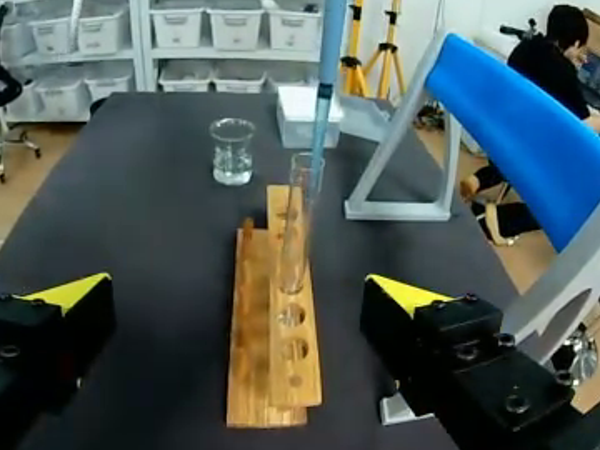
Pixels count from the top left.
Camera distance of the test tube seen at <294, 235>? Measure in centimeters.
approximately 24.7 cm
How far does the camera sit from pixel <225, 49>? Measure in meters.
approximately 1.690 m
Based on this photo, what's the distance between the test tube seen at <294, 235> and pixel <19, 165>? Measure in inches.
approximately 83.3 in
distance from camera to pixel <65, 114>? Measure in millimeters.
approximately 1773 mm
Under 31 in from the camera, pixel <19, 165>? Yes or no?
no
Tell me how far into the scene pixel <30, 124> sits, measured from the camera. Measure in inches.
approximately 74.7 in
